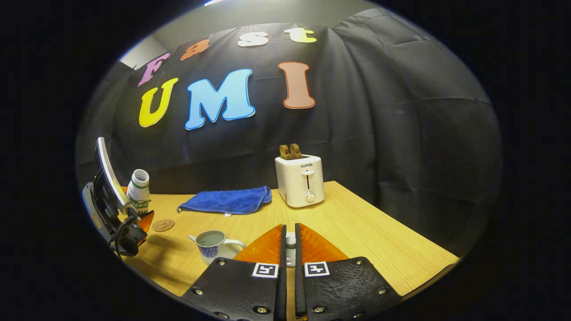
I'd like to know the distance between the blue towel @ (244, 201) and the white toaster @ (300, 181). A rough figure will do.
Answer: 21 cm
